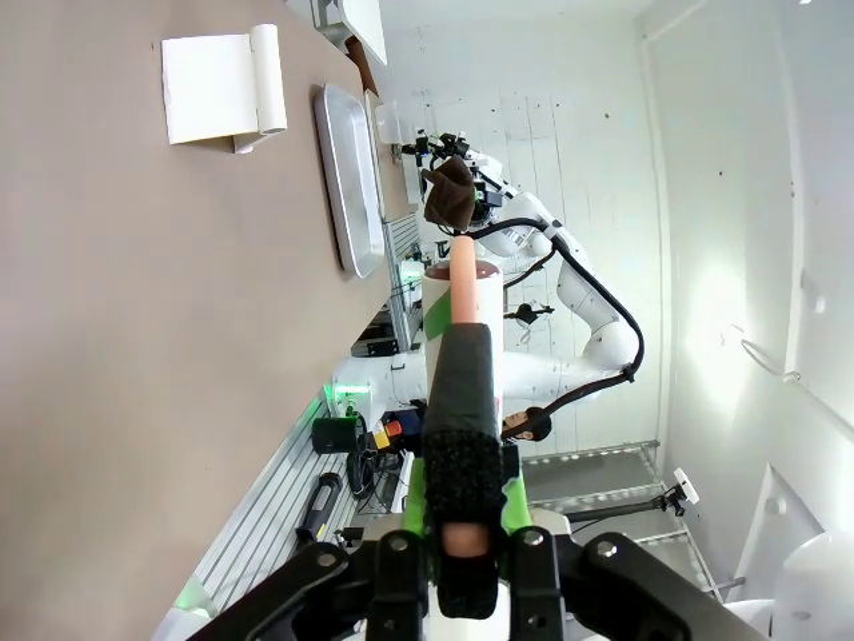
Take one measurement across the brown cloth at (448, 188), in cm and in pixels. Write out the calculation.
Physical size ≈ 13.2 cm
Edge pixels: (446, 162), (451, 227)
Size in the image = sqrt((451 - 446)^2 + (227 - 162)^2) = 65 px
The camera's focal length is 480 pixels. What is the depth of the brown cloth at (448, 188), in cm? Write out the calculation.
Depth = focal length * physical size / size in the image = 480 * 13.2 / 65 = 97.5 cm
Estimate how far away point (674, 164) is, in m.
3.28
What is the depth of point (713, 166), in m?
2.69
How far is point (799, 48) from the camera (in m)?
1.50
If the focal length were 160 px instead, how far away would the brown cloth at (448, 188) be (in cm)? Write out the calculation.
Depth = focal length * physical size / size in the image = 160 * 13.2 / 65 = 32.5 cm
